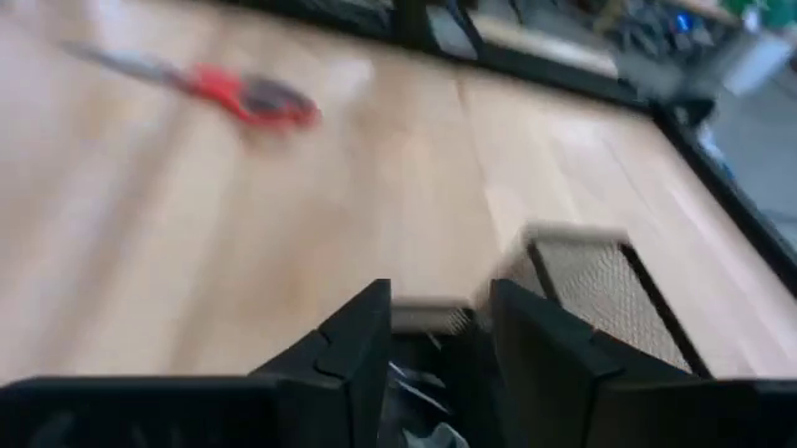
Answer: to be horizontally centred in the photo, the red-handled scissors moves right.
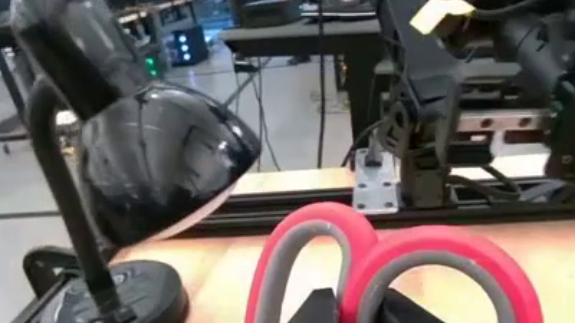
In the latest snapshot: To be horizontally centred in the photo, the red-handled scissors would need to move left.
